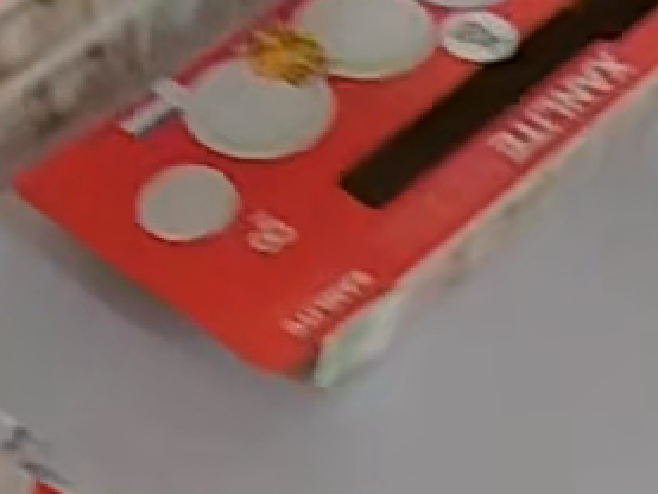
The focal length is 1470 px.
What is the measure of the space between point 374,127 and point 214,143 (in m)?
0.08

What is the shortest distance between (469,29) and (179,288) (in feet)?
0.76

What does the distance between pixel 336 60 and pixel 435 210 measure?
0.396 feet

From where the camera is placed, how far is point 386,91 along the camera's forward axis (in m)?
0.76

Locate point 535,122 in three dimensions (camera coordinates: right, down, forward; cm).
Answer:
(10.6, -6.4, 74.8)

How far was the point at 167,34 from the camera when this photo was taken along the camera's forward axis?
850 millimetres

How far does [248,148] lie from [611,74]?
19.8 cm

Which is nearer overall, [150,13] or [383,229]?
[383,229]

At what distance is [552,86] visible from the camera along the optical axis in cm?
76.6

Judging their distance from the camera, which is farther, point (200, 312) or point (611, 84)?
point (611, 84)

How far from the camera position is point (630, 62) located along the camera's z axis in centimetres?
77.9

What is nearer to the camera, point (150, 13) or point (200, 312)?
point (200, 312)

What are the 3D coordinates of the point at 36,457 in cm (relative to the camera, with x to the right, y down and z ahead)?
(-11.8, 8.5, 60.1)

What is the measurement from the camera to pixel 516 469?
0.74 m

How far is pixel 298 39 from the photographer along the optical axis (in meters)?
0.78

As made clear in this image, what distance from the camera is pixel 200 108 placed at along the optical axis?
74.9 cm

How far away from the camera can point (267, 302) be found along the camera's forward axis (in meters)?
0.67

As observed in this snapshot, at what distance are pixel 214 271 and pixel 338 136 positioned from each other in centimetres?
10.3

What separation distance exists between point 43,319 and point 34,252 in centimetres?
4.0

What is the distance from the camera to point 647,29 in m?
0.80

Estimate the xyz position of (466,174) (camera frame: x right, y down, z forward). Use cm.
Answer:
(6.8, -3.6, 72.3)
